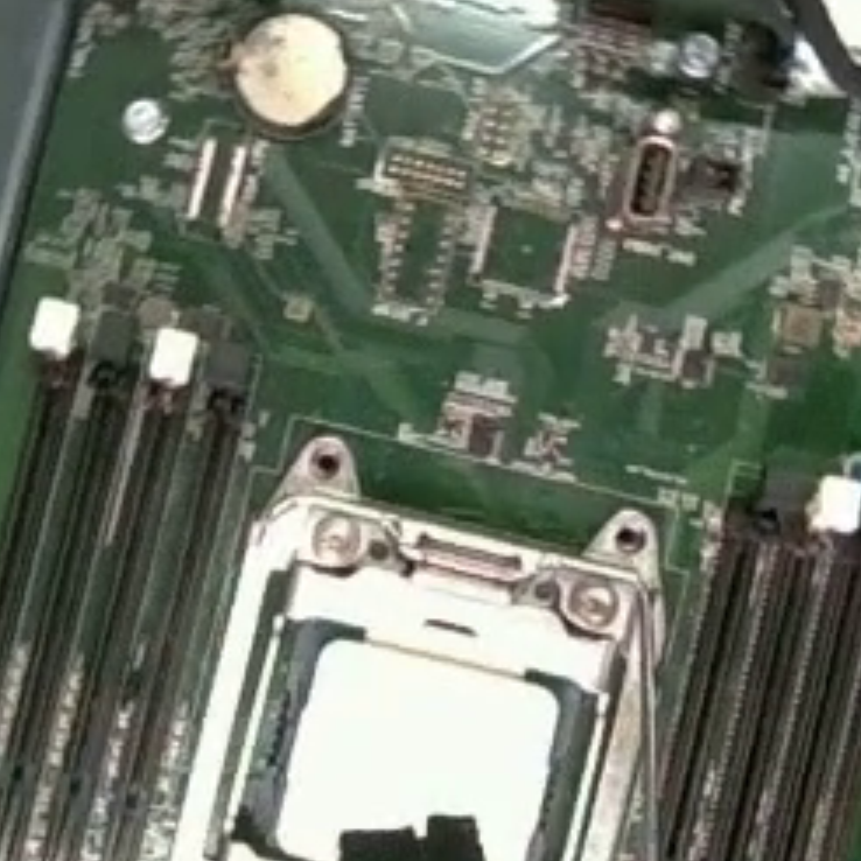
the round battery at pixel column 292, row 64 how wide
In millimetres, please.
21
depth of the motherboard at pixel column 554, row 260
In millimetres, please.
250
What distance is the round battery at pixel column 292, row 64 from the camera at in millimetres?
245
